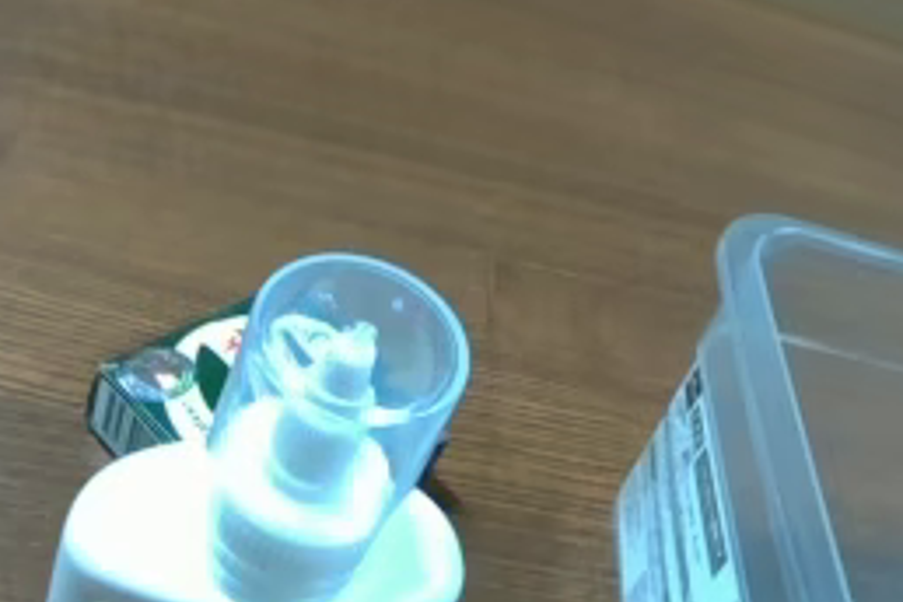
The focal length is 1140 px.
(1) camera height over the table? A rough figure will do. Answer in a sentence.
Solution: The lens's height over the table is 24 centimeters.
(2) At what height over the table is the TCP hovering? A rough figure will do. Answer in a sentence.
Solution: The fingertips are 17 centimeters off the table.
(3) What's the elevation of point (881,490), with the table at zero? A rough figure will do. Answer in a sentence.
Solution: Point (881,490) is 2 centimeters above the table.
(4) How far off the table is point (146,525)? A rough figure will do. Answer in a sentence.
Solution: Point (146,525) is 10 centimeters above the table.
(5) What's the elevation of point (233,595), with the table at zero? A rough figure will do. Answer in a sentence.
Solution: Point (233,595) is 10 centimeters above the table.
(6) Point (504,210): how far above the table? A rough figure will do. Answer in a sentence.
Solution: Relative to the table, the height of point (504,210) is 0 centimeters.
